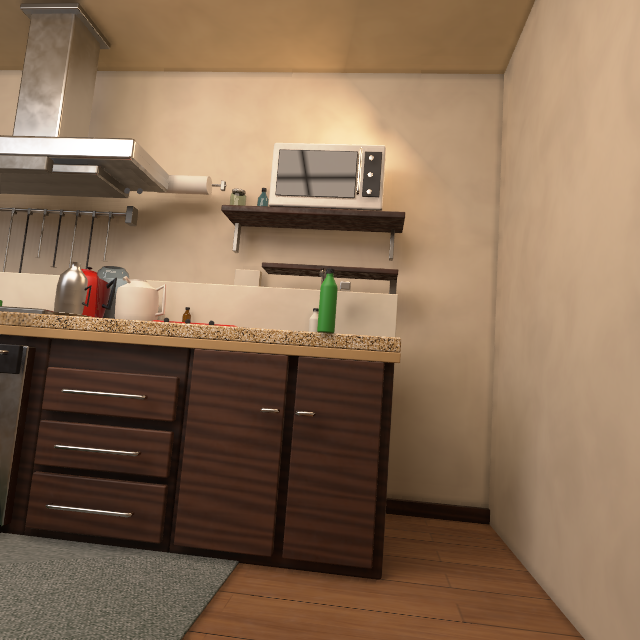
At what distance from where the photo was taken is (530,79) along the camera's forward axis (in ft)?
8.460

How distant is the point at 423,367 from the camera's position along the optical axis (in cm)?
302.1

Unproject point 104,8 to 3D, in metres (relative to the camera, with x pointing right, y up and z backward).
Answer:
(-1.231, 1.780, -2.884)

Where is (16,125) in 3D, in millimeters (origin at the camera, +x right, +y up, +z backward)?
(-1704, 1092, -2834)

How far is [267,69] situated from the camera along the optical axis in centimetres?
334.0

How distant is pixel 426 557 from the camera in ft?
7.232

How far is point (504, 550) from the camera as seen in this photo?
7.835 feet

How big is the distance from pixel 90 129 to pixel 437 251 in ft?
8.143

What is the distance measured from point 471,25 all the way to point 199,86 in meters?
1.764

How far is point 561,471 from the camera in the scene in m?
1.835

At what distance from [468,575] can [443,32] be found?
2.791 meters

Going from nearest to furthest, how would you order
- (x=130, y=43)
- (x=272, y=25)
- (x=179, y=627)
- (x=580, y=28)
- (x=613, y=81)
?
1. (x=179, y=627)
2. (x=613, y=81)
3. (x=580, y=28)
4. (x=272, y=25)
5. (x=130, y=43)

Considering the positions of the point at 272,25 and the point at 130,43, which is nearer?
the point at 272,25

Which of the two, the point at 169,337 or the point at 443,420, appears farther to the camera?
the point at 443,420

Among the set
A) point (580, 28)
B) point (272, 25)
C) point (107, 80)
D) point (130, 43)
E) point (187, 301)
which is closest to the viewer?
point (580, 28)

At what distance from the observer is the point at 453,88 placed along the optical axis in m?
3.221

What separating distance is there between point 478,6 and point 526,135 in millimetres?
741

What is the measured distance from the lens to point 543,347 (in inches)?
83.37

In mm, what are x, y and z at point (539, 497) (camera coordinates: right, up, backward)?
(892, -721, -2050)

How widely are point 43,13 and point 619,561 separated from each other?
3.745 metres

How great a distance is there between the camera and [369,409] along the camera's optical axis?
1.949 metres

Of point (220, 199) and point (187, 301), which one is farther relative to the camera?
point (220, 199)

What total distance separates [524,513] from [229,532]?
50.58 inches
